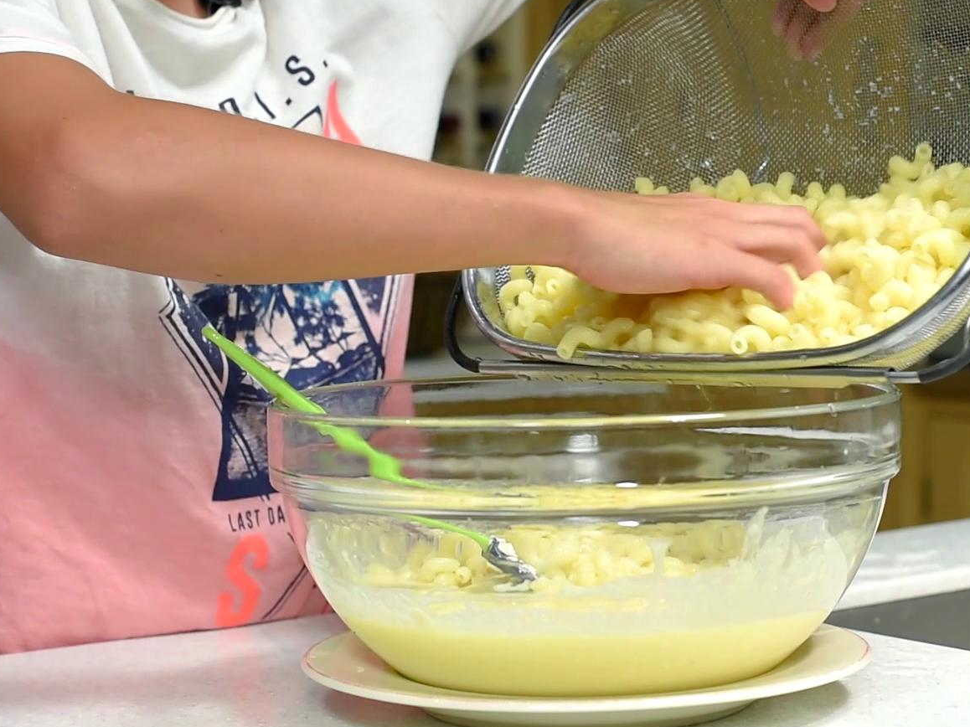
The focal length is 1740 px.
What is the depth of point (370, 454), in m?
0.811
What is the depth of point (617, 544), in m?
0.803
